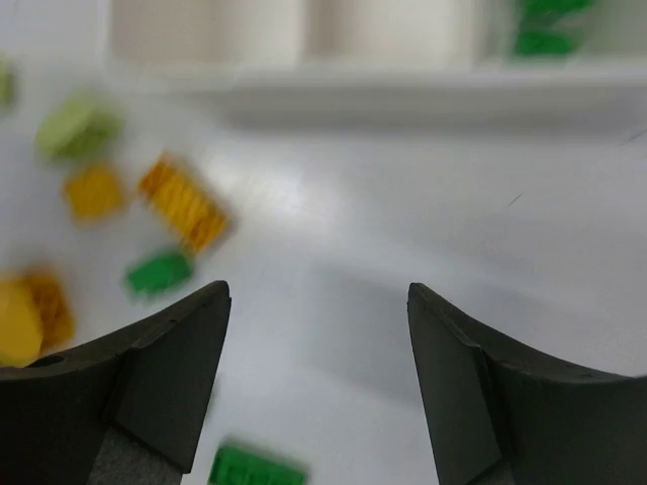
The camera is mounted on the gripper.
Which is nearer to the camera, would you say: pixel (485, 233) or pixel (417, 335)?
Pixel (417, 335)
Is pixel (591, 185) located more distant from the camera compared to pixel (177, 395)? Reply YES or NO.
YES
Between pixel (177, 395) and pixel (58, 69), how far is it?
~290 mm
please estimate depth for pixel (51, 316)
~285 mm
